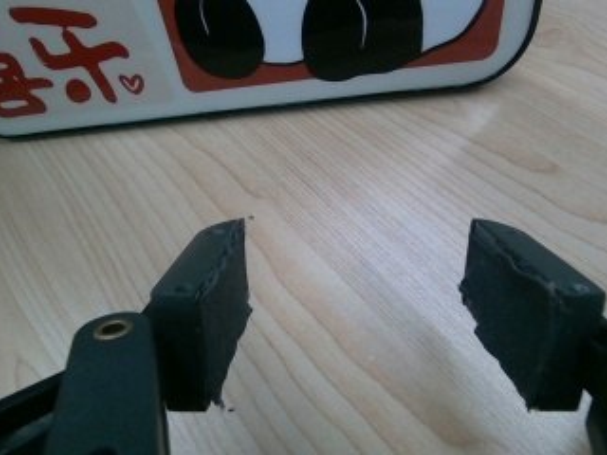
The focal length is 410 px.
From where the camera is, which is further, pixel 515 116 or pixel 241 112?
pixel 241 112

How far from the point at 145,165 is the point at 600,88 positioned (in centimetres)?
21.9

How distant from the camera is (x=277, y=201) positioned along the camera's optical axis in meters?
0.190

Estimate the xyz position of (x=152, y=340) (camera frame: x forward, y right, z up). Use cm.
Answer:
(6.5, -2.3, -1.8)

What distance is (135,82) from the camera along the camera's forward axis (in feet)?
0.692

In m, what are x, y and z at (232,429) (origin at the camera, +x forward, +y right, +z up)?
(0.154, -0.026, -0.075)

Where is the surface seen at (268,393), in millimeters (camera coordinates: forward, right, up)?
(156, -13, -63)

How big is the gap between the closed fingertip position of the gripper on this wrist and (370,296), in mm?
55

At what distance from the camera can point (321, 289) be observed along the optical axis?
6.61 inches

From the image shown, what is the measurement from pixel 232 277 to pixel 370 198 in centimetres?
10.8

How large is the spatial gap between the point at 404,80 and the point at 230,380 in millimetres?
147

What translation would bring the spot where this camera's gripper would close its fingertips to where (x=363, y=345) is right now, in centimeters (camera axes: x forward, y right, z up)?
(4.3, 0.8, -3.8)

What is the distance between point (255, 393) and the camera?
0.158m

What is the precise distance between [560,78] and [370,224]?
11.0 cm

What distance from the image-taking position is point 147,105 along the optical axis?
22.1 cm

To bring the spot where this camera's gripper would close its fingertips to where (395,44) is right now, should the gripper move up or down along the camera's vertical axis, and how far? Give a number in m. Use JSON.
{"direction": "up", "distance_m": 0.083}

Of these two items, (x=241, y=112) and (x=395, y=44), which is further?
(x=241, y=112)

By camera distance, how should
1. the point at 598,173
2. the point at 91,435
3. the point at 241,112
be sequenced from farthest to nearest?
the point at 241,112 > the point at 598,173 > the point at 91,435

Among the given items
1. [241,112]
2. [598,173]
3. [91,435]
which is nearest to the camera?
[91,435]

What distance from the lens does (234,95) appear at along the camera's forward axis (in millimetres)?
205

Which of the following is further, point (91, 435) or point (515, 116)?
point (515, 116)

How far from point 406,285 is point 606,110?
11.5cm

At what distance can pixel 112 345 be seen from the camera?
0.209 ft

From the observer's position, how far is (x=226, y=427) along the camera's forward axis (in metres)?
0.155

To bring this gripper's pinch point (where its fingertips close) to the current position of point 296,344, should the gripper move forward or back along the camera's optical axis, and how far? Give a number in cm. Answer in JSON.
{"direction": "forward", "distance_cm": 4.9}

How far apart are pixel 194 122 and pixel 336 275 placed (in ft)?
0.386

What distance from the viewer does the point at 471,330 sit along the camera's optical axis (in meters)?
0.147
